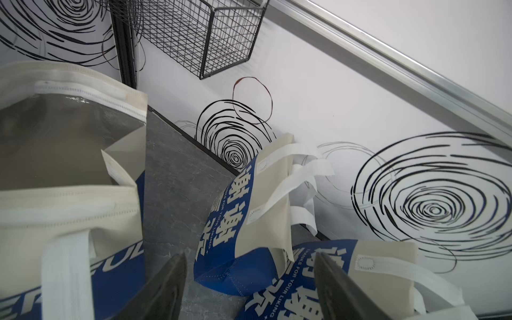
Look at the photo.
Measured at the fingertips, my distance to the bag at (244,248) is 5.3 in.
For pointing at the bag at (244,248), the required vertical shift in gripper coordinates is down.
